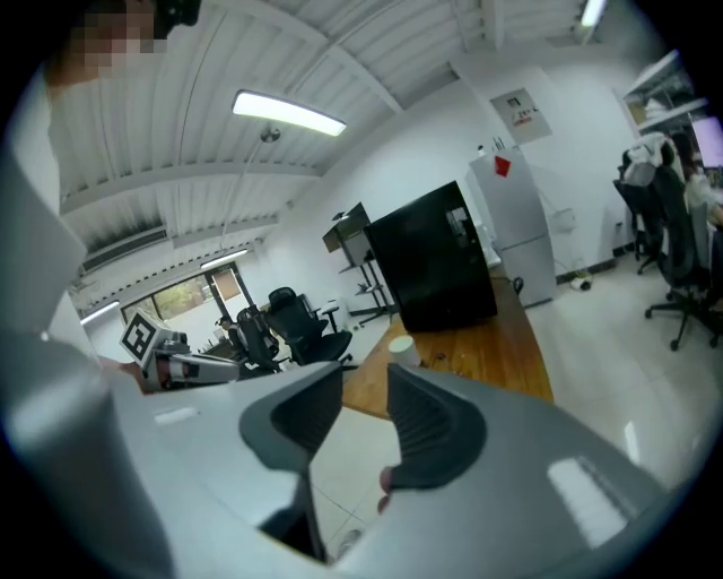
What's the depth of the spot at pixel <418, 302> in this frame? Close to 634 mm.
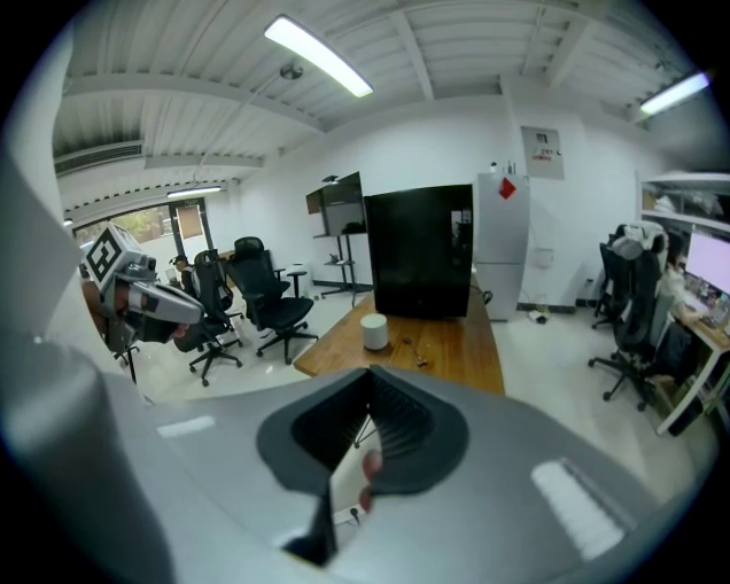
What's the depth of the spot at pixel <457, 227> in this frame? Close to 487 mm.
